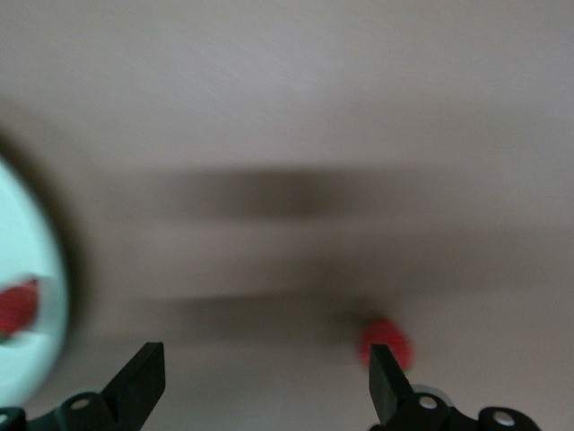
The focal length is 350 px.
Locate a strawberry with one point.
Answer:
(387, 341)

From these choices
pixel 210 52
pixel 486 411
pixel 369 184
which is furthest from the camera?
pixel 369 184

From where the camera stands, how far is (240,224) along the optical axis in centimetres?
20.1

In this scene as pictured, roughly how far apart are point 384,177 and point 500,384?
6.63 inches

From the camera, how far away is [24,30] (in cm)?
17.2

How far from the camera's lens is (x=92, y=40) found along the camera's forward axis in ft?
0.572

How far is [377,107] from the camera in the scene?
18.8 centimetres

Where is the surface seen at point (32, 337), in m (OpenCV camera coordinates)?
(-0.146, 0.067, 0.196)

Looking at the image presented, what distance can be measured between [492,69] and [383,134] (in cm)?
6.8

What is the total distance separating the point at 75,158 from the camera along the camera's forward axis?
18.7 centimetres

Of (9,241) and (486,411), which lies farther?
(9,241)

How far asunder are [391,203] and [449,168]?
0.038 metres

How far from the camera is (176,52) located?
177mm

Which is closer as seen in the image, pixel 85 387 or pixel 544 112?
pixel 544 112

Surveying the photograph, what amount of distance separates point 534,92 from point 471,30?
0.050 meters

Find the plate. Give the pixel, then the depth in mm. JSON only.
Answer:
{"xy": [32, 261], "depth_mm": 193}

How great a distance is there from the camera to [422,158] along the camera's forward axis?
0.644ft

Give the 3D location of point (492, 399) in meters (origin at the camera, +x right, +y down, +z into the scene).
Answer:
(0.141, 0.124, 0.238)

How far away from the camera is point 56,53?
0.574 feet
